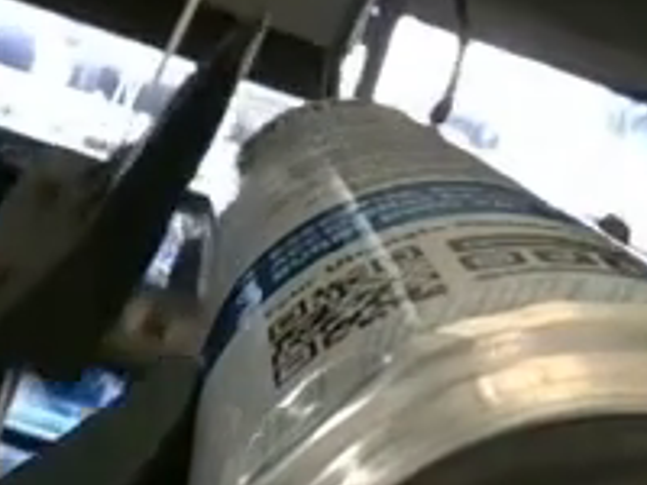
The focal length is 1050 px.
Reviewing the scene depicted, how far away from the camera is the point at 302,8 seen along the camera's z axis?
340.7cm

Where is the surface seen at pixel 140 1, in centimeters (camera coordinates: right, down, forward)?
(-60.0, -79.7, 348.0)

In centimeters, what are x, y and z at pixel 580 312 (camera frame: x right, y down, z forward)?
(1.8, 0.5, 7.4)

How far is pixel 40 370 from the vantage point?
223 millimetres

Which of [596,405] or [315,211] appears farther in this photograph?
[315,211]

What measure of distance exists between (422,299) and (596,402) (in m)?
0.019

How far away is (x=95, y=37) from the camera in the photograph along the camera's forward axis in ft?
11.391

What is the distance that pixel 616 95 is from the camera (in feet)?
11.604

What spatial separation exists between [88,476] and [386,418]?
0.024 m

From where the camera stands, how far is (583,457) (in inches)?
2.61

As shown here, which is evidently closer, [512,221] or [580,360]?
[580,360]

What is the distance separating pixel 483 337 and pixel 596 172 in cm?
361.1

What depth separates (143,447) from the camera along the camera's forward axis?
0.085m

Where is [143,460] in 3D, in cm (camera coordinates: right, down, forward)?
(-1.4, 1.7, 8.3)

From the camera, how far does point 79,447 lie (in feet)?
0.276

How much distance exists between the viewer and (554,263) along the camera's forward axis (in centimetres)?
8.4

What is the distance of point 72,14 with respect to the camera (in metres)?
3.463

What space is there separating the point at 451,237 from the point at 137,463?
0.033 metres

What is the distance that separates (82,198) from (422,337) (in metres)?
0.172

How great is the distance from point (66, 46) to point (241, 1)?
595 mm
